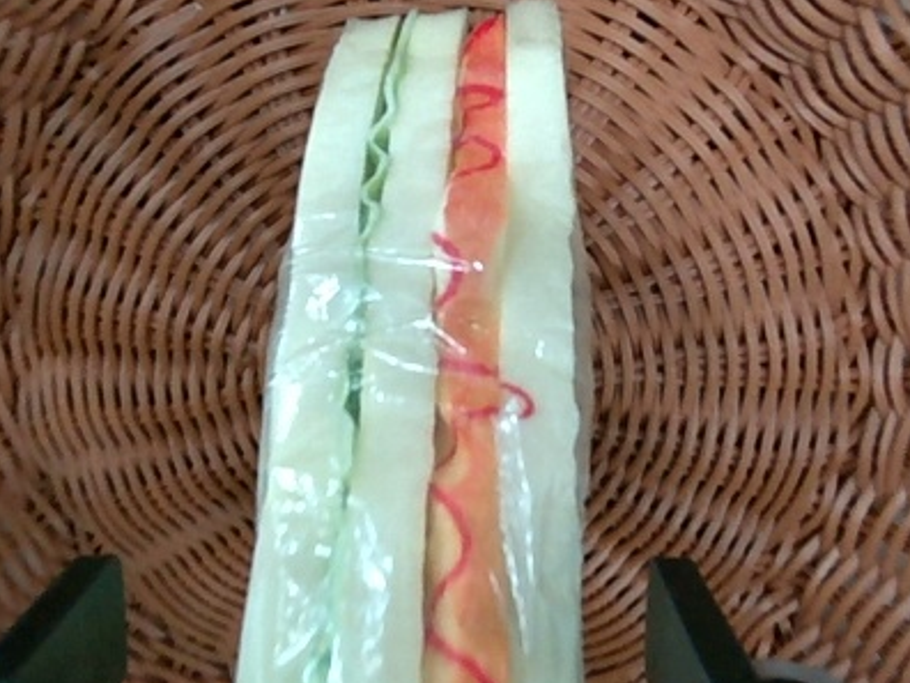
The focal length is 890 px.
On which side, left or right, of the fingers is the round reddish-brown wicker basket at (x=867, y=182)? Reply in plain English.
The round reddish-brown wicker basket at (x=867, y=182) lies to the gripper's right.

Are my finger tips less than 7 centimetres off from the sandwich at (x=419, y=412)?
Yes.

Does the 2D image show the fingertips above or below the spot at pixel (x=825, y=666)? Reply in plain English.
The fingertips appear above the spot at pixel (x=825, y=666) in the 2D image.

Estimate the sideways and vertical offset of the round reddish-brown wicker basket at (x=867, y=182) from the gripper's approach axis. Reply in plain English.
The sideways and vertical offset from the gripper's axis to the round reddish-brown wicker basket at (x=867, y=182) is 10.5 centimetres right and 6.8 centimetres up.

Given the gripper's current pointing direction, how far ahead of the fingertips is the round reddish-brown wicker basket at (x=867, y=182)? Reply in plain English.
Ignoring sideways offset, the round reddish-brown wicker basket at (x=867, y=182) is ahead of the fingertips along the tool axis by 4.9 centimetres.

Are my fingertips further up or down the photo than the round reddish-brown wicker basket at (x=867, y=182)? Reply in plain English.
The fingertips are further down in the photo.

